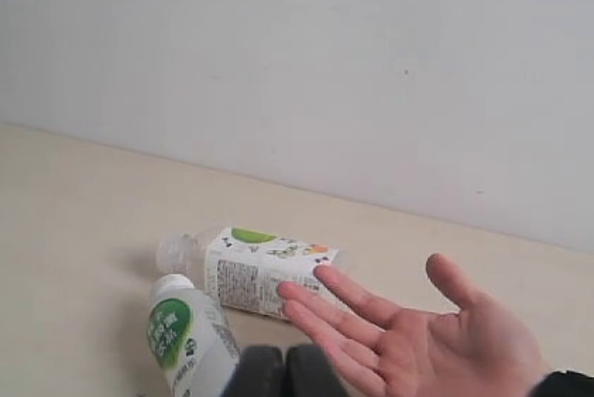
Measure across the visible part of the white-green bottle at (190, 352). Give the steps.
True size ≈ 5.7 cm
Endpoints: (160, 364), (231, 337)
Size in pixels = √((231 − 160)² + (364 − 337)²) = 76 px
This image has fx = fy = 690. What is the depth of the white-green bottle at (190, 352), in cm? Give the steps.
Distance = focal length × true size ÷ size in pixels = 690 × 5.7 ÷ 76 = 51.8 cm
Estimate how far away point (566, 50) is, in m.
0.67
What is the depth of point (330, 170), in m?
0.85
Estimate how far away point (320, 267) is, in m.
0.51
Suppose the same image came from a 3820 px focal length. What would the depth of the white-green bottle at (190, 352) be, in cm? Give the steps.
Distance = focal length × true size ÷ size in pixels = 3820 × 5.7 ÷ 76 = 286.5 cm
